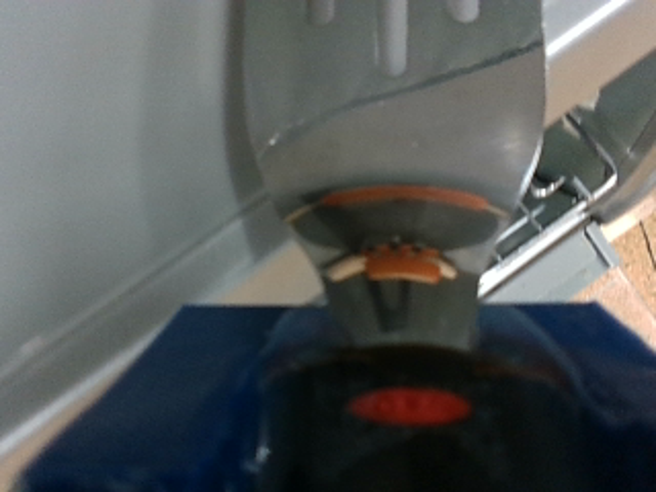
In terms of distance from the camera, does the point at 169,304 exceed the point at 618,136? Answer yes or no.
No
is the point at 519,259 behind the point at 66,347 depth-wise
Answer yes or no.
Yes
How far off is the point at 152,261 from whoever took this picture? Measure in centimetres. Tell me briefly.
I'd estimate 10.6 centimeters.
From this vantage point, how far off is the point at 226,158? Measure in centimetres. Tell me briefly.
It's roughly 10.8 centimeters from the lens.
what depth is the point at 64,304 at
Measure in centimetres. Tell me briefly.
About 10.4 centimeters from the camera.
